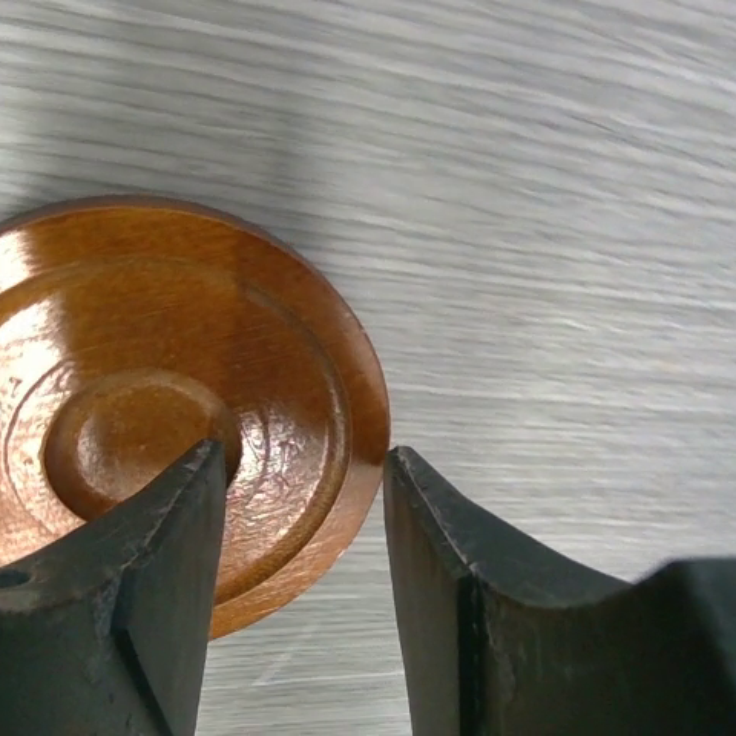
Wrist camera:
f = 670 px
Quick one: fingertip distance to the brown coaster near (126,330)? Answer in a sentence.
I'd put it at 0.048 m.
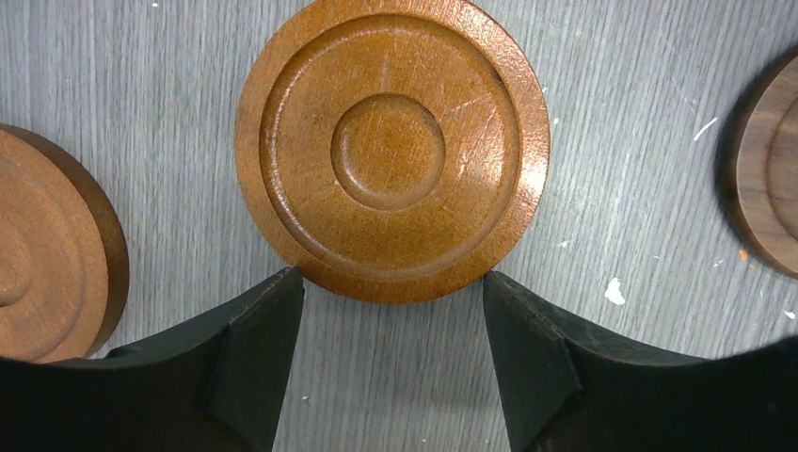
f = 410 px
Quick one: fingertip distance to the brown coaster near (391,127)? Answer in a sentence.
I'd put it at 0.053 m.
